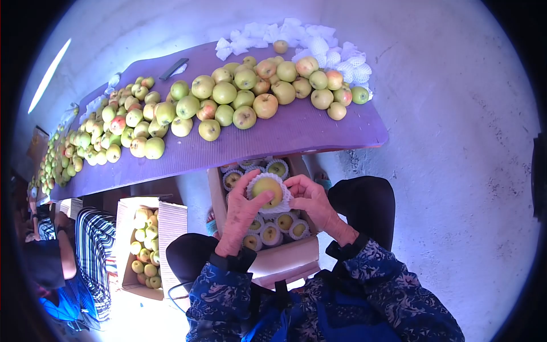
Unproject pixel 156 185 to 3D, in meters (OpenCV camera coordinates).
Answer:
(-0.740, 0.053, 0.869)

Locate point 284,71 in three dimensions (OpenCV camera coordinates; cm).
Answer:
(1.7, -30.8, 44.9)

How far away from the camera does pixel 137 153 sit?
0.394 metres

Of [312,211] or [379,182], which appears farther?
[379,182]

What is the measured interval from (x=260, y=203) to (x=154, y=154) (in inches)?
13.92

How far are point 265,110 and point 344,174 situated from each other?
620 mm

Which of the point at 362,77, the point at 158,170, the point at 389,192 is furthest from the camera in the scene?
the point at 362,77

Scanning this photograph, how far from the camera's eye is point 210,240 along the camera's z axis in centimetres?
38.8

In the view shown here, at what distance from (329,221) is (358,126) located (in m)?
0.342

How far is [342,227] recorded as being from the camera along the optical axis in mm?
307

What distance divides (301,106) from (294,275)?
69.2 centimetres

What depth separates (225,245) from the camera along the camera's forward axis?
0.949 feet

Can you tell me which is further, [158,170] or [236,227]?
[158,170]

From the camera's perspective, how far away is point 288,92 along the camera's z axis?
1.554 ft

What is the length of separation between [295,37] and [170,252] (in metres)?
0.962

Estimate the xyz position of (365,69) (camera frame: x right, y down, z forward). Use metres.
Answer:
(0.305, -0.377, 0.476)

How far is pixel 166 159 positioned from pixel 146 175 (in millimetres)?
86

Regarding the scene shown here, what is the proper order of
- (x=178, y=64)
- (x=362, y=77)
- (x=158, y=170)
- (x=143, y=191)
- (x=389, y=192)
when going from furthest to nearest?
(x=143, y=191), (x=178, y=64), (x=362, y=77), (x=158, y=170), (x=389, y=192)

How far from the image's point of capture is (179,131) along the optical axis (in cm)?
43.3

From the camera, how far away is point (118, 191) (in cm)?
71.0

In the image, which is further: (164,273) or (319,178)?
(319,178)

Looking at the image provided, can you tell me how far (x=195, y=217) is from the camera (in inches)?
31.20

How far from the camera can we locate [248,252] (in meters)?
0.346
